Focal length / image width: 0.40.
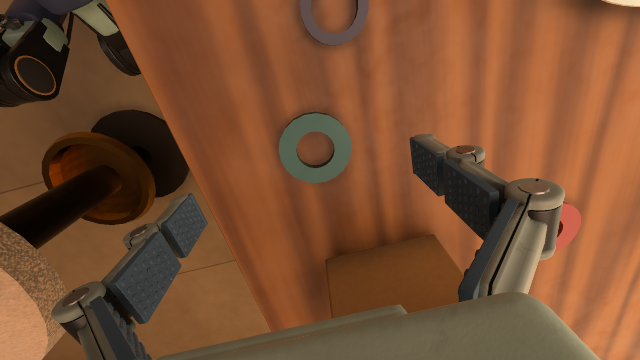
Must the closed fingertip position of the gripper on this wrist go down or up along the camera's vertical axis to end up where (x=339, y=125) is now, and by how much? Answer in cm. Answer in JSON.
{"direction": "up", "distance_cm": 5.0}

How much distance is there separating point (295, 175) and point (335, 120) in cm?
6.5

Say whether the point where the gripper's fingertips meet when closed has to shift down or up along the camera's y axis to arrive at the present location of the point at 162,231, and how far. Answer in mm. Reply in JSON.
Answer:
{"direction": "down", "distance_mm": 26}

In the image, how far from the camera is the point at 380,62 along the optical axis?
0.743 ft

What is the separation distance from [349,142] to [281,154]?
0.06m

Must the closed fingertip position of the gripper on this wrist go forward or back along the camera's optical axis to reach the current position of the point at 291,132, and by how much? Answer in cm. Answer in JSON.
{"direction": "forward", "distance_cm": 6.9}

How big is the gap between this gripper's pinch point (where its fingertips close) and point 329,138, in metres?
0.09

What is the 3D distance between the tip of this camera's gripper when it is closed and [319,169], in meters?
0.09

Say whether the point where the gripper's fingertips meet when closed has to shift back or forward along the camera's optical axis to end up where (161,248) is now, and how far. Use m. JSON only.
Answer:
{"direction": "back", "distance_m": 0.041}

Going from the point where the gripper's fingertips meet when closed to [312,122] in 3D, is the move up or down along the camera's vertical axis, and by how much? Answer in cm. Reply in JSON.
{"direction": "up", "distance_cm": 5.3}

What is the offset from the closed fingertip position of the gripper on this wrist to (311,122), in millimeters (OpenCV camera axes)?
(3, -53, 66)

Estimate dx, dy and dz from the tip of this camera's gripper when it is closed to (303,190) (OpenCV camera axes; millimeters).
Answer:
(-7, 9, 104)

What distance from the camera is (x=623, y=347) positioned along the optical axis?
0.43 m

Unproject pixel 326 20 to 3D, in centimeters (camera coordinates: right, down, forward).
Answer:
(0.5, -12.6, 21.1)

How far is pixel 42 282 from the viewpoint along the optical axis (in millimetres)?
435

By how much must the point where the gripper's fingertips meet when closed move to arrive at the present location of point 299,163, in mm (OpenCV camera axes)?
(-9, -17, 82)

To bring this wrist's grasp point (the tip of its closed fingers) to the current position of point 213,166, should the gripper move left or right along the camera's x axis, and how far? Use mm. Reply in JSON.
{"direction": "left", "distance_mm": 92}

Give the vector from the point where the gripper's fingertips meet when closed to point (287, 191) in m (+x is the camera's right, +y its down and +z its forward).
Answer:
(-0.023, 0.010, 0.103)

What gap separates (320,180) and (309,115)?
0.210 ft

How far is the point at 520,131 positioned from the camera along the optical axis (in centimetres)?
26.0
